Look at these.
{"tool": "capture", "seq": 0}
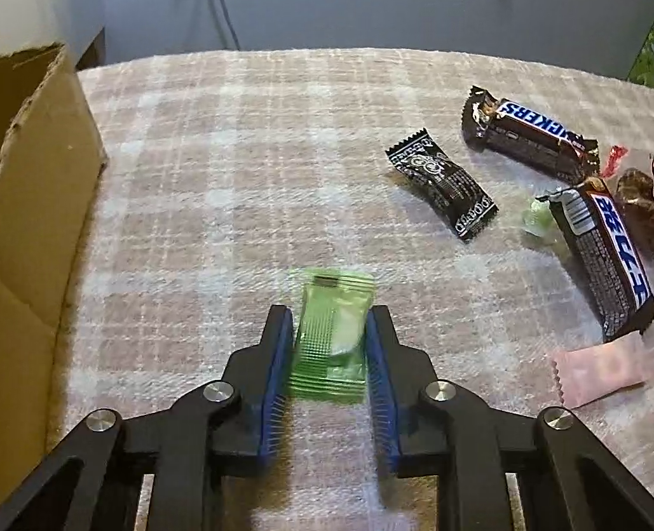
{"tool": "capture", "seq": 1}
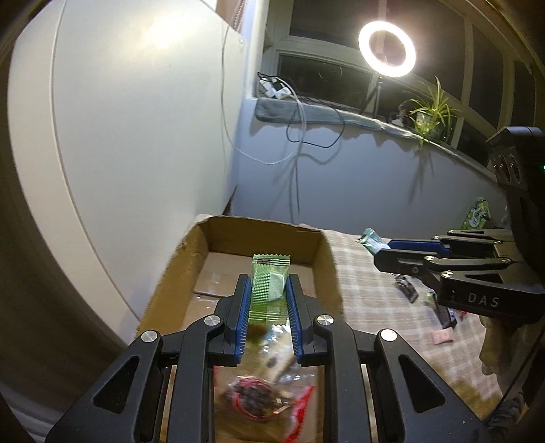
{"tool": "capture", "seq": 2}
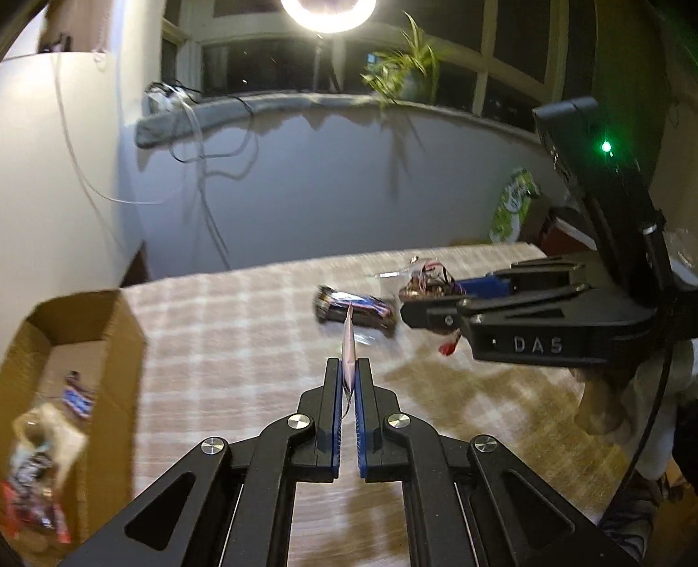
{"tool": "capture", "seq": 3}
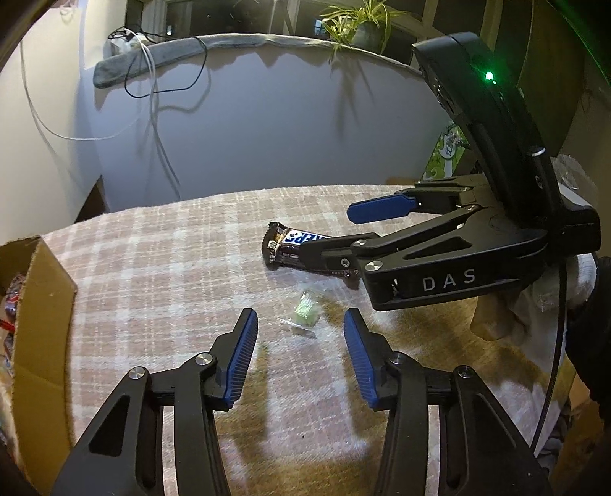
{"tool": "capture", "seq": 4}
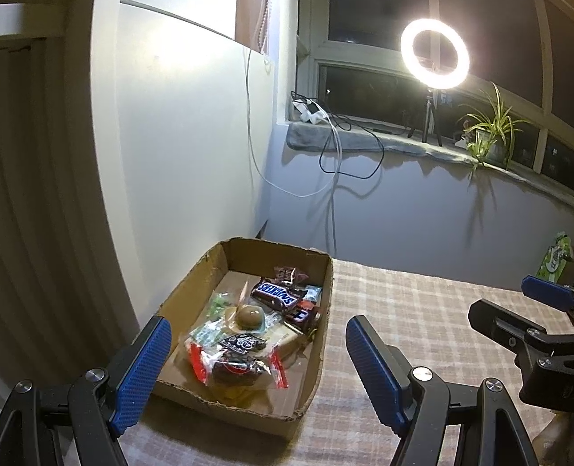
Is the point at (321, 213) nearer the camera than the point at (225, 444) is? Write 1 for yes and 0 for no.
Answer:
0
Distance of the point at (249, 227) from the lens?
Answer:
73.6 centimetres
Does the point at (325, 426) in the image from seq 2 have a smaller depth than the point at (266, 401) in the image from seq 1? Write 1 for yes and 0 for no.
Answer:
1
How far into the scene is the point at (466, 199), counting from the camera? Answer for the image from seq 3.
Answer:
9.9 centimetres
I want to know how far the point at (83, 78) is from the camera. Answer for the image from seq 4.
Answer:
15.3 centimetres
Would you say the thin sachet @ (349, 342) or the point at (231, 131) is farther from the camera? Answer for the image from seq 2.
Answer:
The point at (231, 131)
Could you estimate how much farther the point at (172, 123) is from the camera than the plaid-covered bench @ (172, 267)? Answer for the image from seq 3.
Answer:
28.6 centimetres
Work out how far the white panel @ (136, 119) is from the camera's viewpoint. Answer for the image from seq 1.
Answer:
16.0 centimetres
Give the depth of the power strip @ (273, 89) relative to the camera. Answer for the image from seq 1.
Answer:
65.7 centimetres
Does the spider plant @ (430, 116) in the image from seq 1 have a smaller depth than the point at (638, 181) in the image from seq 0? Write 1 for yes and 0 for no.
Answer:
0
